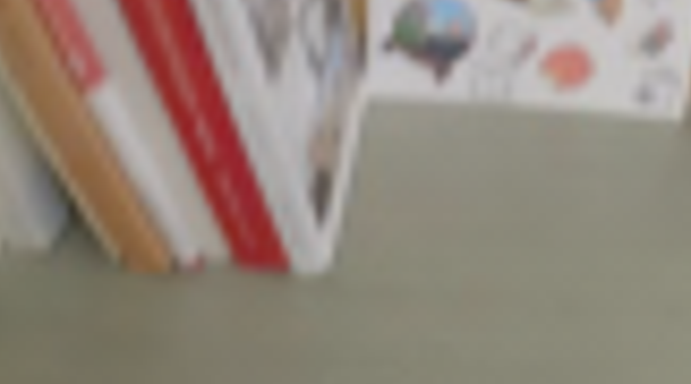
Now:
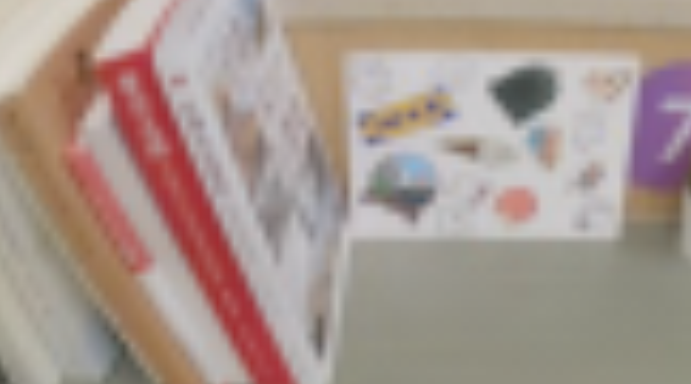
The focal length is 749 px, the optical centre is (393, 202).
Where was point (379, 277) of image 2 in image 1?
[398, 142]
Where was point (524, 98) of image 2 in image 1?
out of view
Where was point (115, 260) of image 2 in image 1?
[59, 72]
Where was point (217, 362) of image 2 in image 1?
[187, 222]
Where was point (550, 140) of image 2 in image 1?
out of view
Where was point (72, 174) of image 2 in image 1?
out of view
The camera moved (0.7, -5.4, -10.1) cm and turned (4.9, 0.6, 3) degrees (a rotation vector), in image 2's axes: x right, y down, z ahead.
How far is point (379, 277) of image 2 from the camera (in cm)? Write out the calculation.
Same point in image 1: (398, 142)
Lens distortion: small
Without the rotation = (398, 142) rotated by (-4.9, -0.6, -3) degrees = (389, 206)
Shift in y = 206 − 277 = -71 px
Pixels from centre = 206 − 202 = 4 px
Depth = (focal length × move down − pixels from centre × move ahead) / shift = (749 × (-5.4) − 4 × (-10.1)) / (-71) = (-4044.6 − (-40.4)) / (-71) = -4004.2 / (-71) = 56.4 cm
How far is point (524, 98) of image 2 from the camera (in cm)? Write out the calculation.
Same point in image 1: out of view, so can't triangulate
Estimated depth ≈ 53.2 cm
